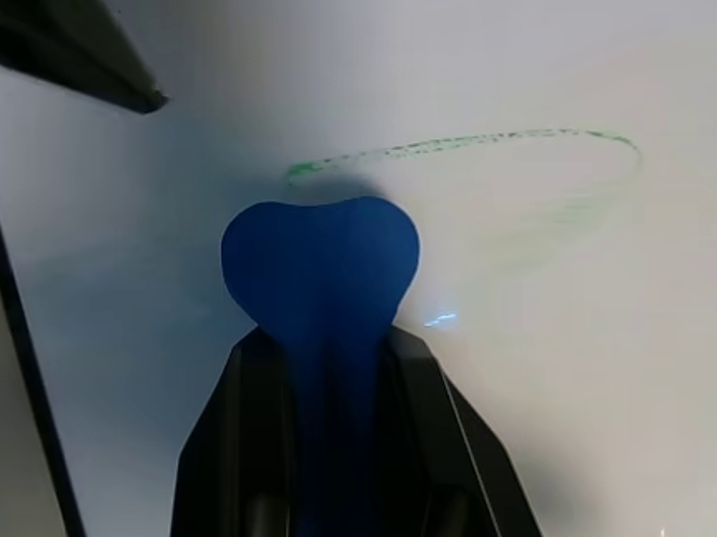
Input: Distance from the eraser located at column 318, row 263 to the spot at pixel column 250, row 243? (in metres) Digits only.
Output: 0.013
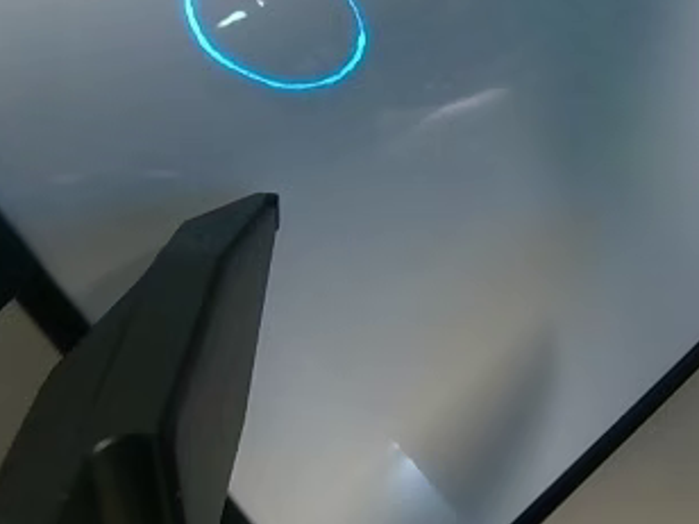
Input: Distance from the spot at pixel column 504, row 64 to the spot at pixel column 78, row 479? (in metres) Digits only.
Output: 0.110
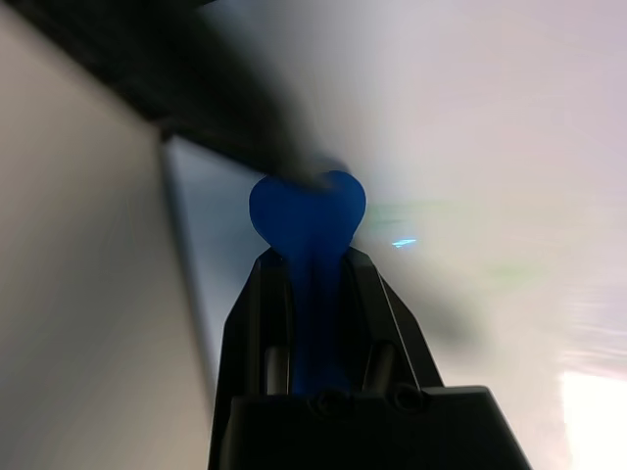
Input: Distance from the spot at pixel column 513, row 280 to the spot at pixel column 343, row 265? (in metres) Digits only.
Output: 0.061
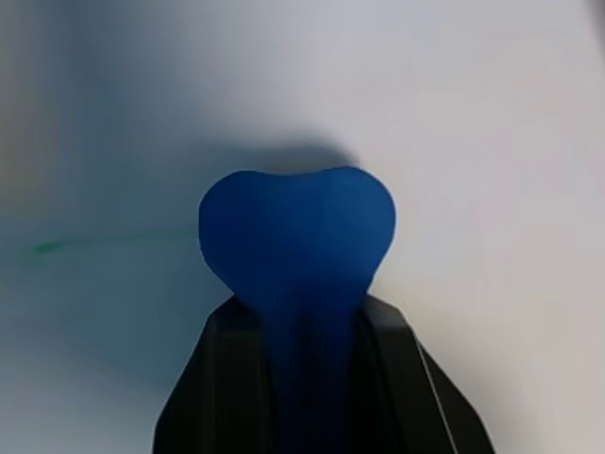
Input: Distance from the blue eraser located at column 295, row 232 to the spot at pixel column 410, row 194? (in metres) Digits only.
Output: 0.040
